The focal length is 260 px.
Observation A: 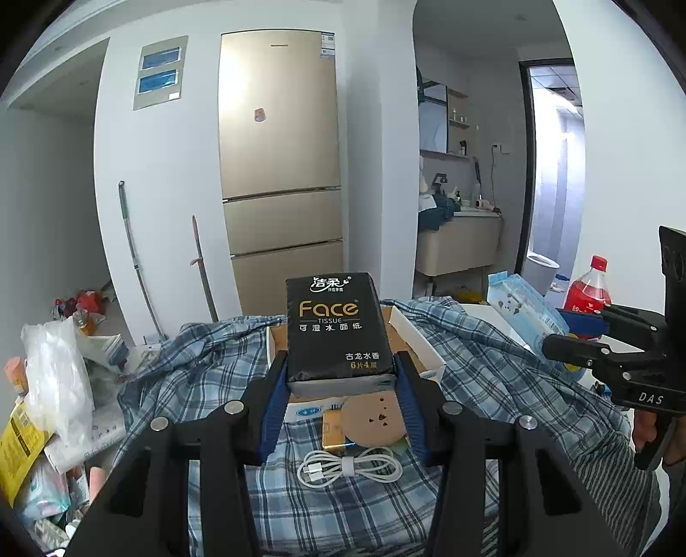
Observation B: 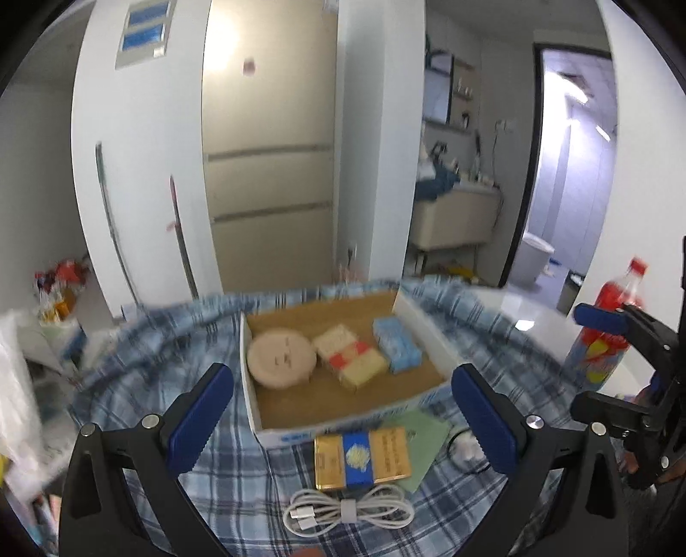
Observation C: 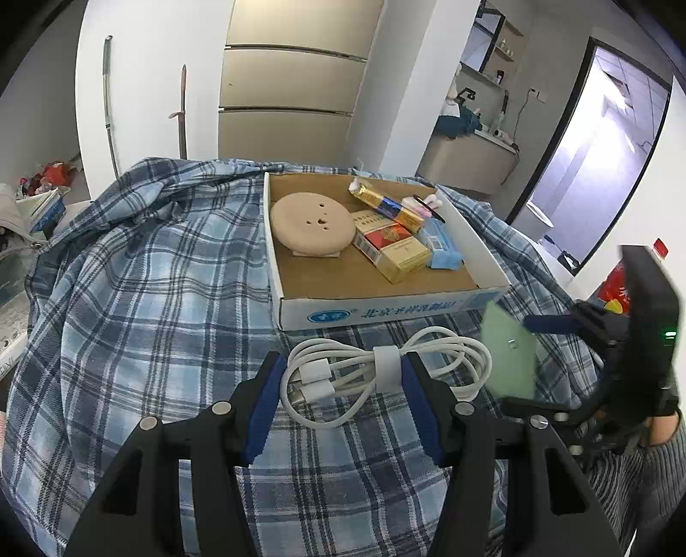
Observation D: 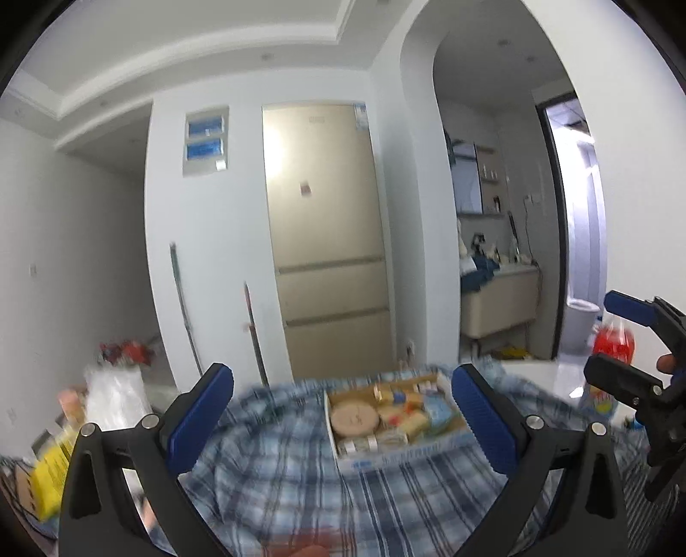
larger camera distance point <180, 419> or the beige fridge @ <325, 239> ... the beige fridge @ <325, 239>
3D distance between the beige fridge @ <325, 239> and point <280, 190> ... 31.5 cm
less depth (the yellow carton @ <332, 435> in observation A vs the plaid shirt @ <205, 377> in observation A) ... the yellow carton
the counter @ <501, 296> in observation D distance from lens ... 153.1 cm
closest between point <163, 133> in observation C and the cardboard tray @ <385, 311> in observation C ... the cardboard tray @ <385, 311> in observation C
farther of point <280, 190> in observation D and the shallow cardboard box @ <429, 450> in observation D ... point <280, 190> in observation D
